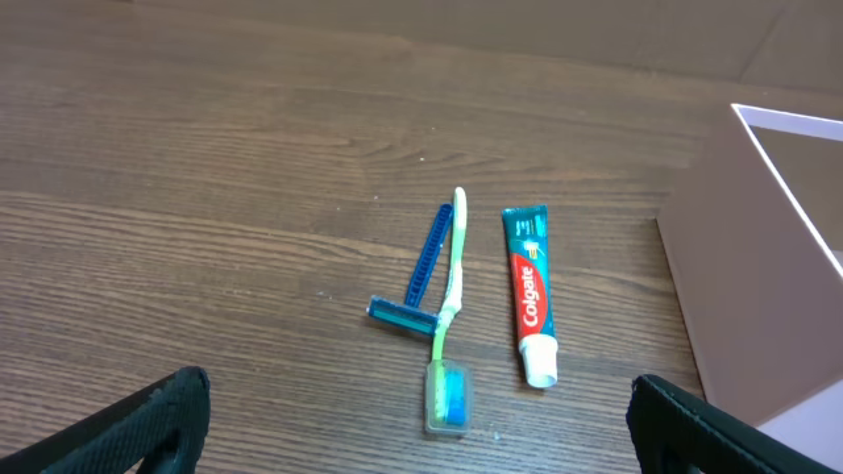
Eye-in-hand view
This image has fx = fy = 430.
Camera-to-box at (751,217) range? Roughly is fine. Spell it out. Twenty-four centimetres
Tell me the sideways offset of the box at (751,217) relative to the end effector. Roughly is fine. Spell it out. Right: eighteen centimetres
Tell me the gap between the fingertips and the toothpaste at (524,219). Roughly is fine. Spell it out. Twenty-four centimetres
